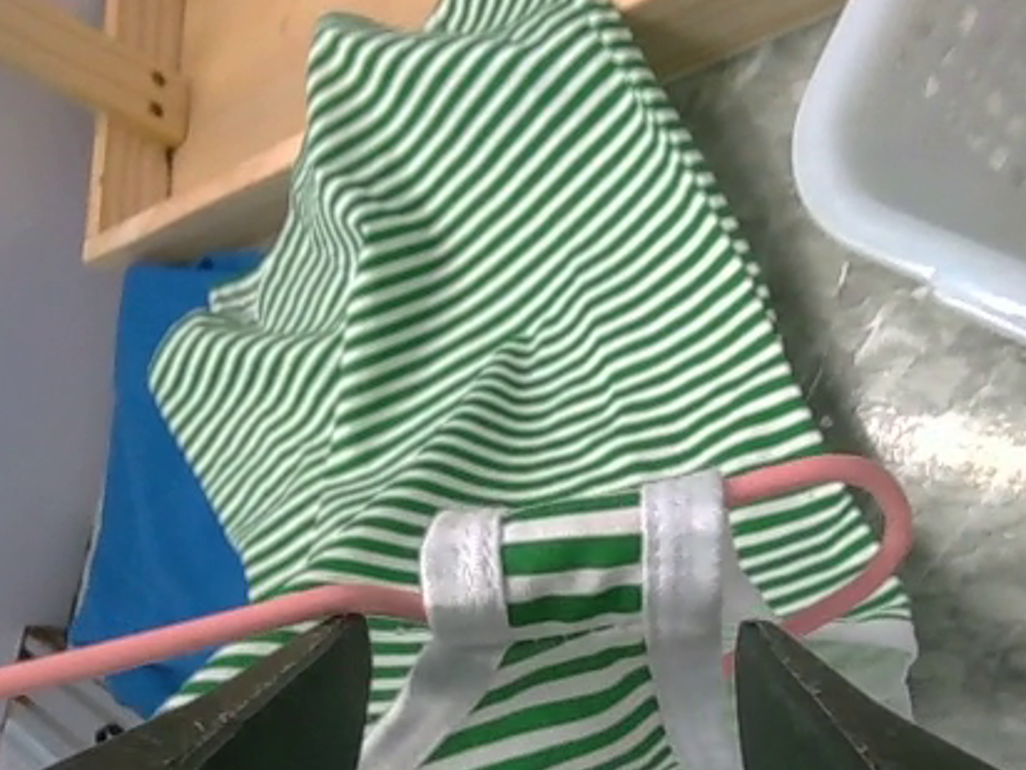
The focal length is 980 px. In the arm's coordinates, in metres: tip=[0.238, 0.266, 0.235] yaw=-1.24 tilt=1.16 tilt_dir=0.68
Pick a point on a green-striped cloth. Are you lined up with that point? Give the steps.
Green-striped cloth: at (504, 307)
Where the gripper would land if lowered vertically: (553, 642)
Gap right in the image ~ -0.188 m
Gap up in the image ~ 0.159 m
Image right, in the arm's axes = (cos(yaw), sin(yaw)) = (cos(-1.24), sin(-1.24)) = (0.325, -0.946)
Image up, in the arm's axes = (-sin(yaw), cos(yaw)) = (0.946, 0.325)
Move = gap right * image right + gap up * image up = -0.188 * (0.325, -0.946) + 0.159 * (0.946, 0.325) = (0.089, 0.230) m
Goal = tip + move = (0.238, 0.266) + (0.089, 0.230) = (0.327, 0.496) m
Distance to move = sqrt(0.089**2 + 0.230**2) = 0.247 m
Lined up (within 0.02 m)? 0.247 >= 0.02, so no
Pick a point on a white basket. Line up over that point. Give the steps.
White basket: at (974, 103)
Where the gripper would land if lowered vertically: (553, 642)
Gap right in the image ~ 0.025 m
Gap up in the image ~ 0.162 m
Image right, in the arm's axes = (cos(yaw), sin(yaw)) = (cos(-1.24), sin(-1.24)) = (0.325, -0.946)
Image up, in the arm's axes = (-sin(yaw), cos(yaw)) = (0.946, 0.325)
Move = gap right * image right + gap up * image up = 0.025 * (0.325, -0.946) + 0.162 * (0.946, 0.325) = (0.161, 0.029) m
Goal = tip + move = (0.238, 0.266) + (0.161, 0.029) = (0.399, 0.295) m
Distance to move = sqrt(0.161**2 + 0.029**2) = 0.164 m
Lined up to begin with (within 0.02 m)? 0.164 >= 0.02, so no
